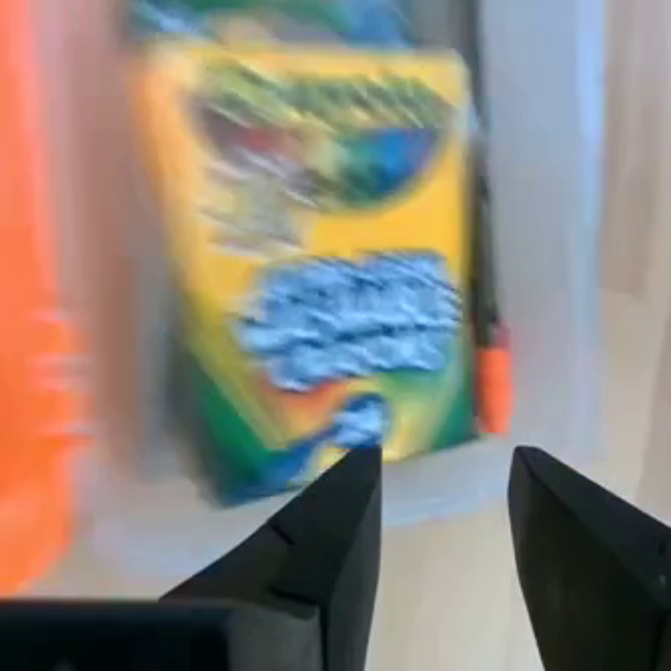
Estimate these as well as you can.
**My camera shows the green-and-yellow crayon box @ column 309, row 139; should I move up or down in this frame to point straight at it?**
Up.

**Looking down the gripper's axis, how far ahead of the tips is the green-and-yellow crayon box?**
4.9 cm.

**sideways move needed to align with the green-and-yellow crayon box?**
Left: 2.7 cm.

